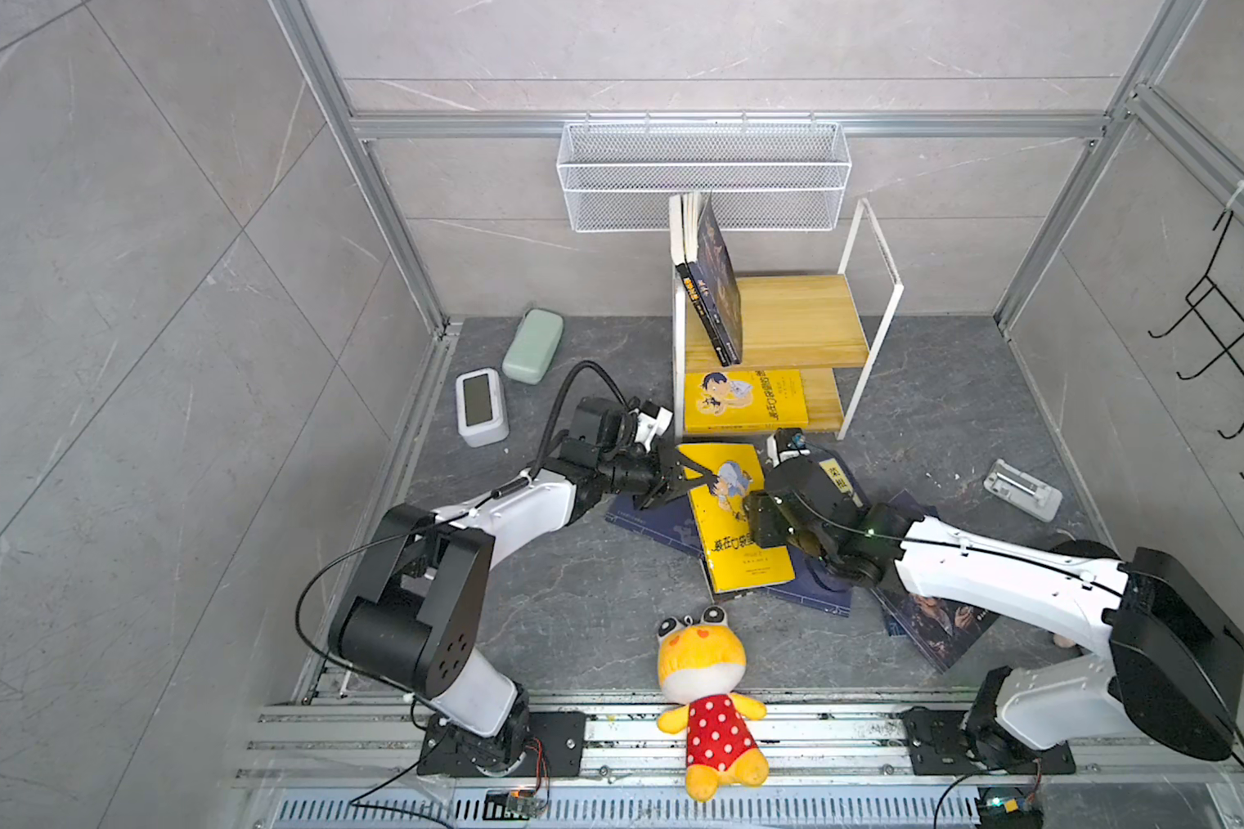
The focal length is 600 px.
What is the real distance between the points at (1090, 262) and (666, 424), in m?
0.790
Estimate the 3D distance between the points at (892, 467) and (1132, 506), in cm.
36.1
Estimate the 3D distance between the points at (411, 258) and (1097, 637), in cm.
115.0
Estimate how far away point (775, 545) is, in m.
0.752
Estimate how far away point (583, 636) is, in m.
0.839
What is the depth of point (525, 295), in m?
1.232
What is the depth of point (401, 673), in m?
0.445
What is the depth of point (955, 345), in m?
1.198
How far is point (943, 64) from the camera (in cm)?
88.9
